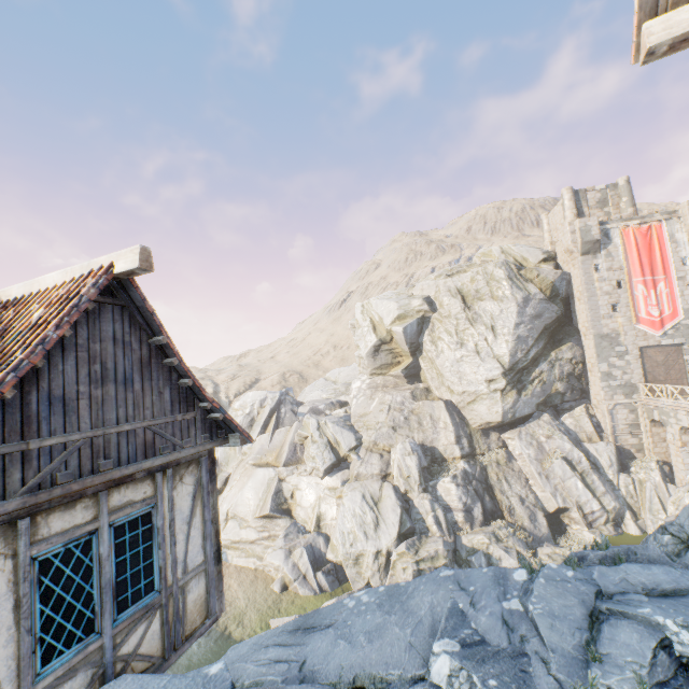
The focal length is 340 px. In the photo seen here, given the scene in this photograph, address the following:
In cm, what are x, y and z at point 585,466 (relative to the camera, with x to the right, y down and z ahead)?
(1752, 889, 2508)

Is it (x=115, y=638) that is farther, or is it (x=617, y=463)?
(x=617, y=463)

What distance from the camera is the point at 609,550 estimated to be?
667cm

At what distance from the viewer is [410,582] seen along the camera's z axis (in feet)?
21.4

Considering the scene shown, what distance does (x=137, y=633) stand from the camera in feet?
15.9

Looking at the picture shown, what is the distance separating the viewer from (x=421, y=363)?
3328 cm

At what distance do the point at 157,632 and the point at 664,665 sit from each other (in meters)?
6.84

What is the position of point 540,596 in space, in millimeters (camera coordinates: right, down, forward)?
(3112, 3999, 5457)

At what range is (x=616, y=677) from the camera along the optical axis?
4.16 meters

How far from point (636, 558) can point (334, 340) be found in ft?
205

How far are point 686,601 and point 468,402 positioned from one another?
25113mm

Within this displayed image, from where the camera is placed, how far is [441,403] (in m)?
30.2

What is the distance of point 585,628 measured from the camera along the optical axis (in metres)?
4.94

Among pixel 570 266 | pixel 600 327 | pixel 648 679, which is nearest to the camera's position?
pixel 648 679

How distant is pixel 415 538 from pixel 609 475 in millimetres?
15568

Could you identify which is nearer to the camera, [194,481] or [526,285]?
[194,481]

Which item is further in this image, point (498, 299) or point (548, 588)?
point (498, 299)

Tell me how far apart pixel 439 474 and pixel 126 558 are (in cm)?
2473

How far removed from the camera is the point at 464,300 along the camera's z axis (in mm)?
31688

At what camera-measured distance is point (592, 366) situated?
28.1 m

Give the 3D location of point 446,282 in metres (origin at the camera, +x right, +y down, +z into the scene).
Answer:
(10.03, -6.10, 33.97)

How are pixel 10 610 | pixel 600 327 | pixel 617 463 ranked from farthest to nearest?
1. pixel 600 327
2. pixel 617 463
3. pixel 10 610

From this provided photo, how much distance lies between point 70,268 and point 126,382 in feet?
6.28
